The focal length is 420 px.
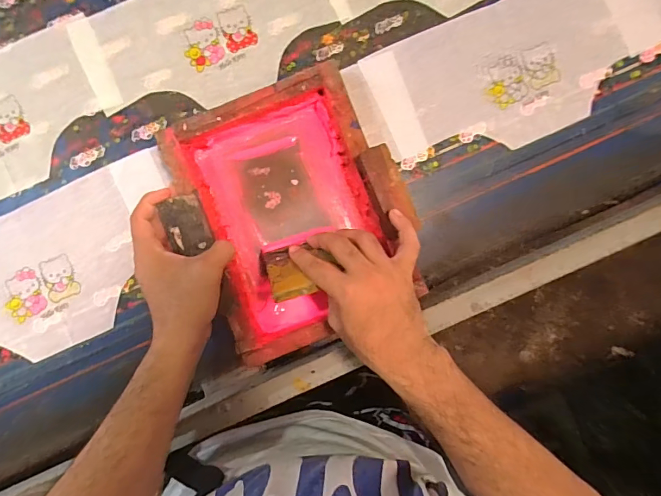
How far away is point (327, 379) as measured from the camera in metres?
0.486

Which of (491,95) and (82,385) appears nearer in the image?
(82,385)

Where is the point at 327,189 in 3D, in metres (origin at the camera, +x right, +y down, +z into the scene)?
(-0.005, -0.066, 0.487)

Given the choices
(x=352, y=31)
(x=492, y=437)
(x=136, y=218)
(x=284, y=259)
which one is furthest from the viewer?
(x=352, y=31)

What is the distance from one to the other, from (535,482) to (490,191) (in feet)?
0.983

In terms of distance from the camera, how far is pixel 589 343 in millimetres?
1684

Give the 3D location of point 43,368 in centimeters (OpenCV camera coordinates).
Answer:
(-32.5, 13.6, 44.8)

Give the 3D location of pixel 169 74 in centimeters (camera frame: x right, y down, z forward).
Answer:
(-18.7, -20.0, 47.6)

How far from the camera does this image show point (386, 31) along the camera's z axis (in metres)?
0.505

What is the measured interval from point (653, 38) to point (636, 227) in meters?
0.222

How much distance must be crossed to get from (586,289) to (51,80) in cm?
175.9

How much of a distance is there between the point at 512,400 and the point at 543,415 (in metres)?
0.095

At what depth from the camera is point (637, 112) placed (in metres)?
0.531

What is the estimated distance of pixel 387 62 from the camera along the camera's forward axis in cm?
50.3

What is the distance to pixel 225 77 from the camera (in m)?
0.483

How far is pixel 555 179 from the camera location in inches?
20.82

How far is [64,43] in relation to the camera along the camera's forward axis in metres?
0.468

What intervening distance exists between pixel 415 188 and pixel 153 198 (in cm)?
29.3

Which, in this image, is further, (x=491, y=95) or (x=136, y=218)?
(x=491, y=95)

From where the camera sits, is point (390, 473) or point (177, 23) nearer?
point (390, 473)

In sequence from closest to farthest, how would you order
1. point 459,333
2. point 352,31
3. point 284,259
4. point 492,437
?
point 492,437, point 284,259, point 352,31, point 459,333

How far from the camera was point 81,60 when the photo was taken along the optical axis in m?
0.466

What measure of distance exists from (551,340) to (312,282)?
1400 millimetres
